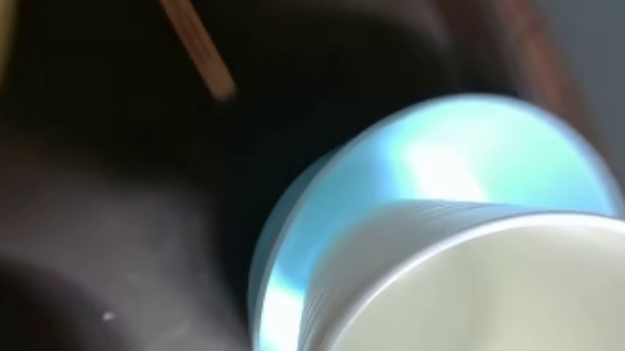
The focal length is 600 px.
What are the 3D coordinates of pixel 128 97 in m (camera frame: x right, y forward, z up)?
(-0.052, 0.167, 0.022)

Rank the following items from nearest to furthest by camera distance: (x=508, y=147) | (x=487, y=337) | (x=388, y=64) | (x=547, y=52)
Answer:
(x=487, y=337) → (x=508, y=147) → (x=388, y=64) → (x=547, y=52)

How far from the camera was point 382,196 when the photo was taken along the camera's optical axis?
6.66 inches

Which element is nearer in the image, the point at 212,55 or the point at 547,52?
the point at 212,55

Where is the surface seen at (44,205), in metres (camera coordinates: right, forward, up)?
(-0.074, 0.161, -0.008)

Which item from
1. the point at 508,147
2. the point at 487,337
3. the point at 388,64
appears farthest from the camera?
the point at 388,64

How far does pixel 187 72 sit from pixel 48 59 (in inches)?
1.49

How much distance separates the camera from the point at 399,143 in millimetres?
166

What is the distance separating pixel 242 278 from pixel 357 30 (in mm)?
86

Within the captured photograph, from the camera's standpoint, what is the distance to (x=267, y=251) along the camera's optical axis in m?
0.18

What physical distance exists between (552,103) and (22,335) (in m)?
0.19

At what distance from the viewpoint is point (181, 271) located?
176mm

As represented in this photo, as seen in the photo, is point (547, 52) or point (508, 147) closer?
point (508, 147)

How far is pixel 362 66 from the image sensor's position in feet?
0.63

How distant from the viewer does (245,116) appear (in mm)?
180

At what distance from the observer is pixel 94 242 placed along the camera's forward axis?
0.546 feet

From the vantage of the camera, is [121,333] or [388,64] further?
[388,64]

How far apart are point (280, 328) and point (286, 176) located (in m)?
0.05

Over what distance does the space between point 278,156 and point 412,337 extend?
6.9cm

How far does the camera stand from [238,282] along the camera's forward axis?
0.18m

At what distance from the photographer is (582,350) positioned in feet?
0.41

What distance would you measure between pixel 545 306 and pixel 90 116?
12.6cm

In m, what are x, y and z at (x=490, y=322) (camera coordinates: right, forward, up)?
(0.043, 0.144, -0.036)
